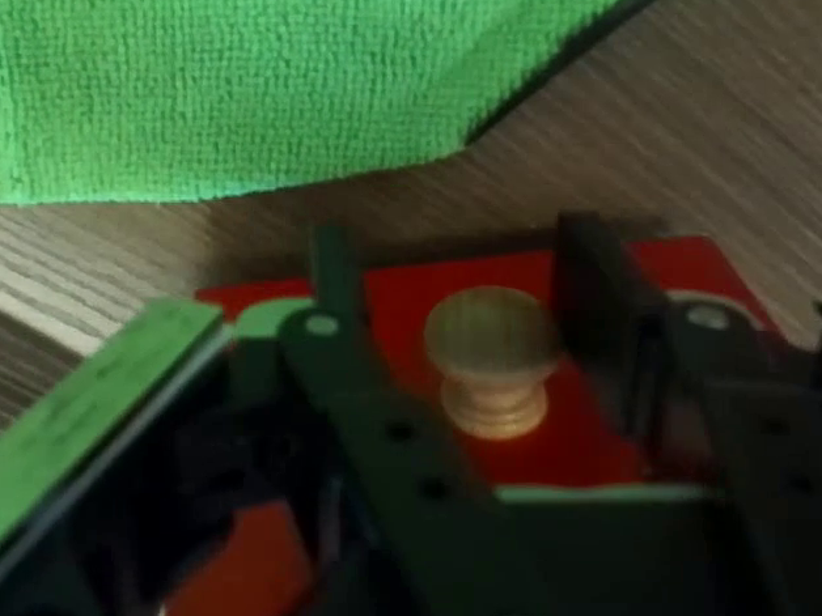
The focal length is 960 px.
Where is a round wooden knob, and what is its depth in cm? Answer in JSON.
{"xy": [491, 343], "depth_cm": 16.8}
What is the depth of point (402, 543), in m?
0.080
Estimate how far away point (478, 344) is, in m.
0.168
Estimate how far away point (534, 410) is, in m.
0.166
